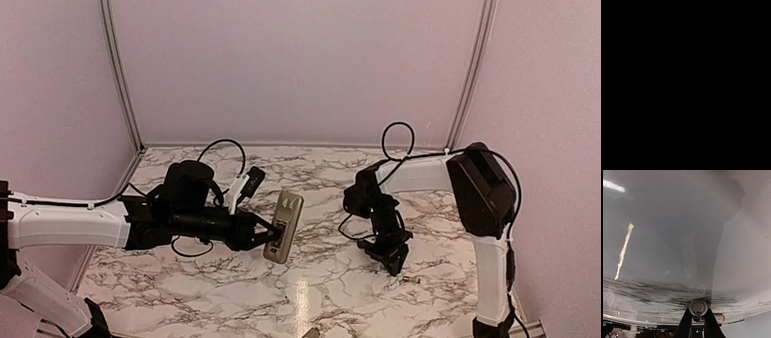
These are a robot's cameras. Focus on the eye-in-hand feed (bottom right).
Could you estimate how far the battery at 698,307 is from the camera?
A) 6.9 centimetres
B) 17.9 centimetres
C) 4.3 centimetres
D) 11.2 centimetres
A

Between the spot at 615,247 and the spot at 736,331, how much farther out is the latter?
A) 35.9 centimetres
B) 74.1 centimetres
A

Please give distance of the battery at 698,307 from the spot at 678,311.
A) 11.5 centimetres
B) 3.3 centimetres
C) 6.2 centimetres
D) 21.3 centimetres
B

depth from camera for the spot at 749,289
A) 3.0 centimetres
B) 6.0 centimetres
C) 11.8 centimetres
B

